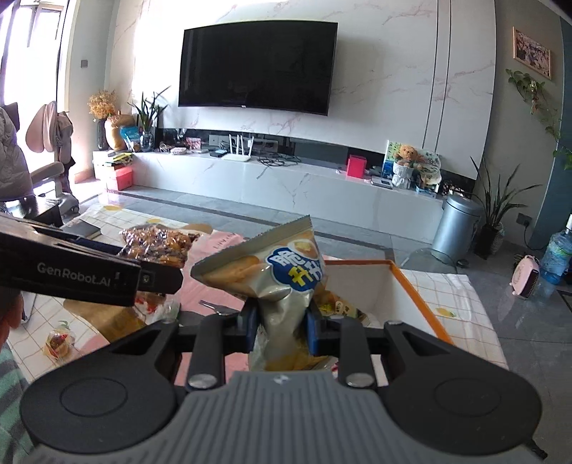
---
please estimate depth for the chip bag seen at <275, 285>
12 centimetres
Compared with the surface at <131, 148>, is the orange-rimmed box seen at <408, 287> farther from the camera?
no
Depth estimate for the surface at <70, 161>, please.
144 centimetres
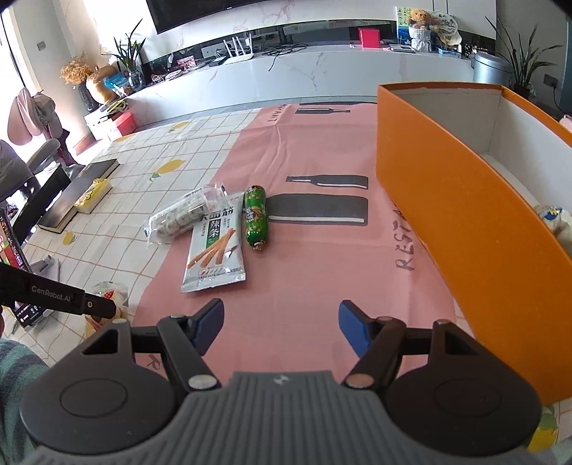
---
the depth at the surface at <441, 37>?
107 centimetres
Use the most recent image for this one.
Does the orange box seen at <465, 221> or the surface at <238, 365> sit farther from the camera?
the surface at <238, 365>
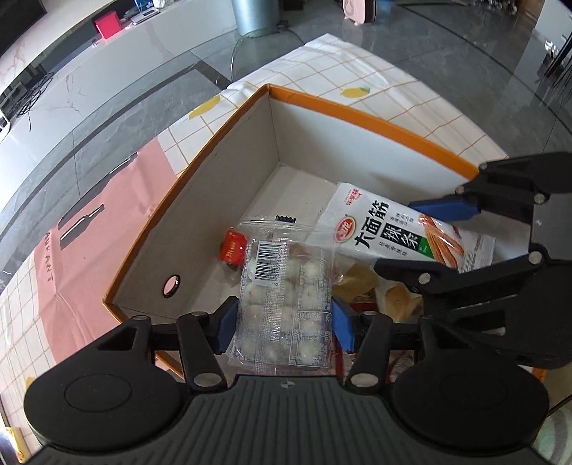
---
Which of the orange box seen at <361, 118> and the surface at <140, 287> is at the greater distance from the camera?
the orange box seen at <361, 118>
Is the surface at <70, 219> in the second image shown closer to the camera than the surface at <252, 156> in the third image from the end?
yes
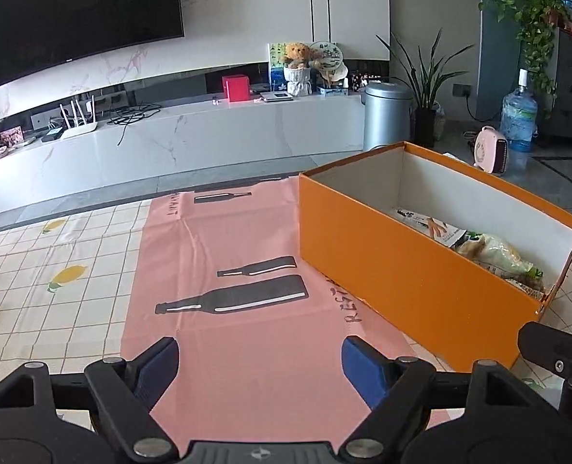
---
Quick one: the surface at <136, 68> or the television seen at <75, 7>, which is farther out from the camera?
the surface at <136, 68>
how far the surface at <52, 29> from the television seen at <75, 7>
16 centimetres
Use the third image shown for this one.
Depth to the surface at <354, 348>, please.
10 centimetres
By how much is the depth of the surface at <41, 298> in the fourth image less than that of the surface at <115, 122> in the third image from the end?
122 centimetres
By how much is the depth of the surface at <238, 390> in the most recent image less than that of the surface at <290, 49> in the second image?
109 centimetres
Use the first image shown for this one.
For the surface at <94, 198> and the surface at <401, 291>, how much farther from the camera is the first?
145 centimetres
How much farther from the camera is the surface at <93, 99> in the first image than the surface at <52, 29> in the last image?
49 centimetres
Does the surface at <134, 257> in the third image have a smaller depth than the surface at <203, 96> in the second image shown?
yes
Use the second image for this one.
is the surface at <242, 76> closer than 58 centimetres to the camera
no
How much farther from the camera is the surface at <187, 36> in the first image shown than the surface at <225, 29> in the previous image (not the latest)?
37 centimetres
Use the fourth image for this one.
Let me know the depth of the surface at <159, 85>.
175 centimetres
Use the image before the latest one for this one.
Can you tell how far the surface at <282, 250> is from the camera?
16 centimetres
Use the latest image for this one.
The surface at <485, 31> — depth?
194 centimetres
